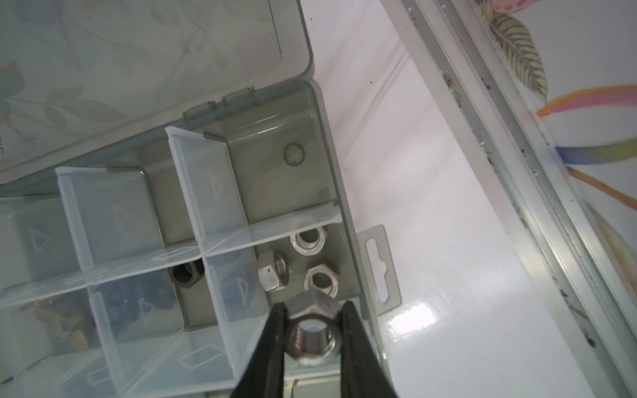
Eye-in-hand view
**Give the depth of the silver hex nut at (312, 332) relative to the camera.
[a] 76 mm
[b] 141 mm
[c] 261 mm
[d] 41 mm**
a

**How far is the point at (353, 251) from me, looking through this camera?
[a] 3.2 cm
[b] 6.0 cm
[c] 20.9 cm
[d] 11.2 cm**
d

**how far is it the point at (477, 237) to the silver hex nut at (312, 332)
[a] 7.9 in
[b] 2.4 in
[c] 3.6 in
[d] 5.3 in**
d

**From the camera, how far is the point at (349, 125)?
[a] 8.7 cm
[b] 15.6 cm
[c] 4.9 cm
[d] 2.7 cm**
b

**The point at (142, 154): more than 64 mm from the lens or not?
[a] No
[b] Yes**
b

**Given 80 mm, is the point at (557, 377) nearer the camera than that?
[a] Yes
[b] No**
b

